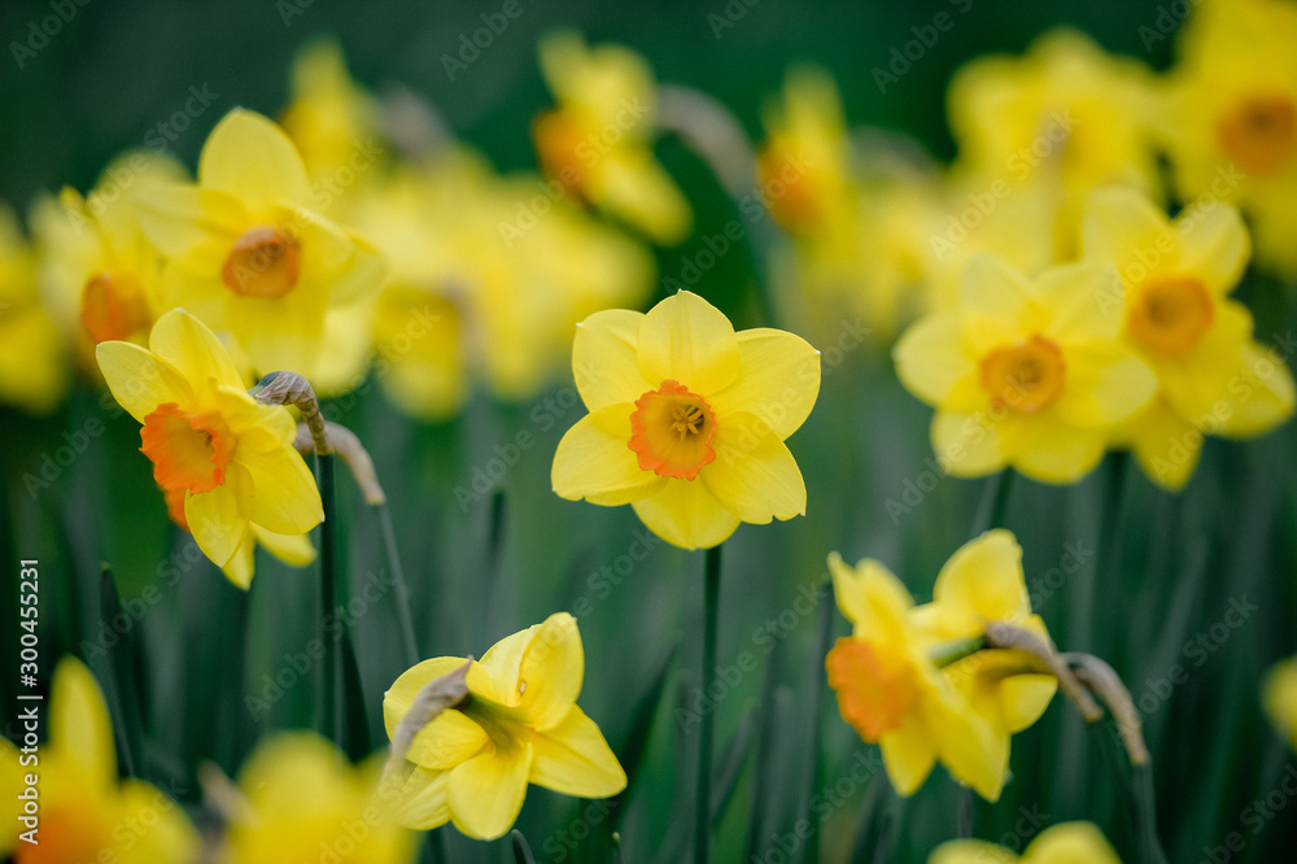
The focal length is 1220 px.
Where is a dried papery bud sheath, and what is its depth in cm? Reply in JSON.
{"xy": [427, 712], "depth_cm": 31.8}
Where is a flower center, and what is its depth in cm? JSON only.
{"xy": [870, 686], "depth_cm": 34.2}
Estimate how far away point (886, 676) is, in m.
0.340
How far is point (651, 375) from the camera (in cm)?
37.3
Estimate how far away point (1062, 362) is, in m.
0.433
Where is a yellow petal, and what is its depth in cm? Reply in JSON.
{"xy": [82, 723], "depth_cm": 32.1}
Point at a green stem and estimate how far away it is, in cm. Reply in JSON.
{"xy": [328, 601], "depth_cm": 39.0}
